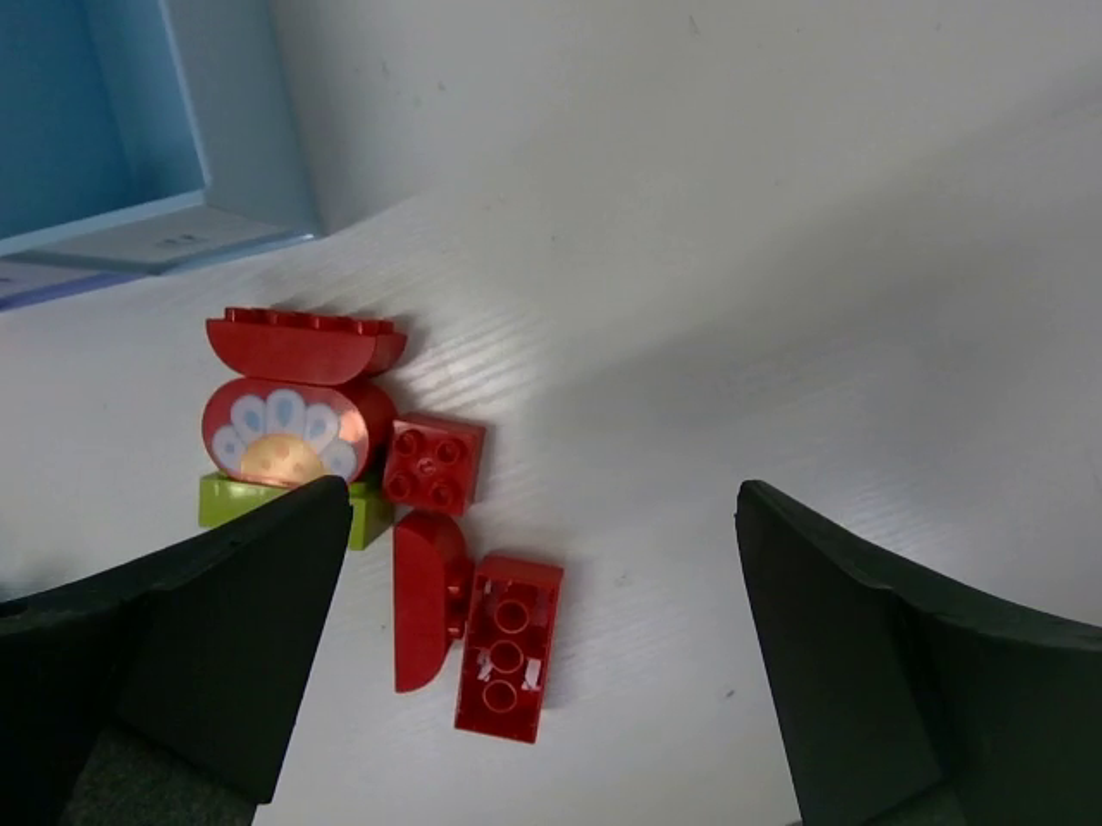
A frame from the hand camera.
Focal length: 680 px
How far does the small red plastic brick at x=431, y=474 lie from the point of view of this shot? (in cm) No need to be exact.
Somewhere near 24 cm.
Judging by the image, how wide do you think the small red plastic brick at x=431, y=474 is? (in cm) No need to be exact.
That'd be about 3 cm.
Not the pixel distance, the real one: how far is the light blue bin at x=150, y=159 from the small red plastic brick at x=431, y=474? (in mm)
167 mm or so.
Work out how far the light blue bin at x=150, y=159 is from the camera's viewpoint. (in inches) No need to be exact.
Close to 10 in.
